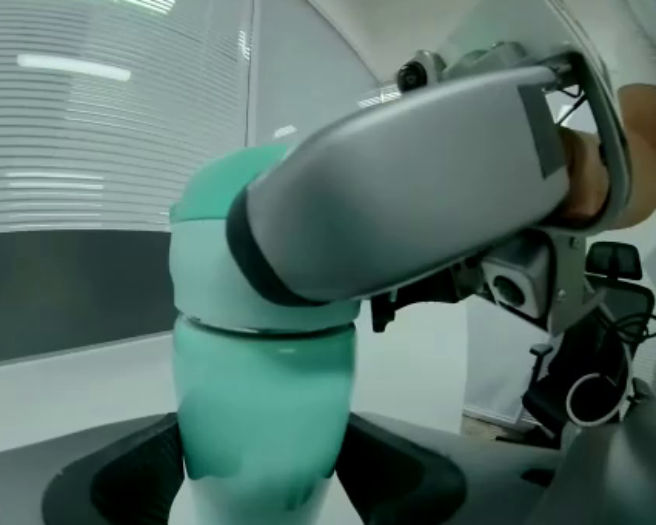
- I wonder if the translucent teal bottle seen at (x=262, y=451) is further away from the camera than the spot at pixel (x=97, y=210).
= nope
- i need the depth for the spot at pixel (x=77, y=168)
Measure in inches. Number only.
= 11.5
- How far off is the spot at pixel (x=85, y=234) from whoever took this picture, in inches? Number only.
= 11.6
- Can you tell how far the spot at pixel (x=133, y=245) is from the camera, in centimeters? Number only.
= 38.3
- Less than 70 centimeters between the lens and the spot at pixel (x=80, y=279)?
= yep
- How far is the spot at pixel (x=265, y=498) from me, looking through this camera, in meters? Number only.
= 0.050
